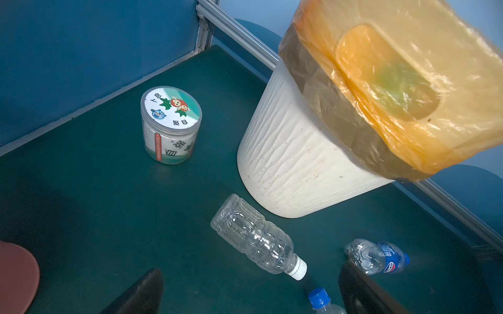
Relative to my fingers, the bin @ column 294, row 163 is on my right.
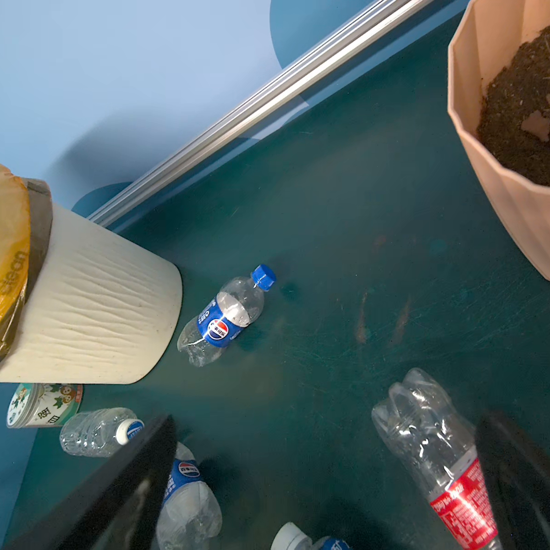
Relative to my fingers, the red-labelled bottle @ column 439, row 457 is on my right.
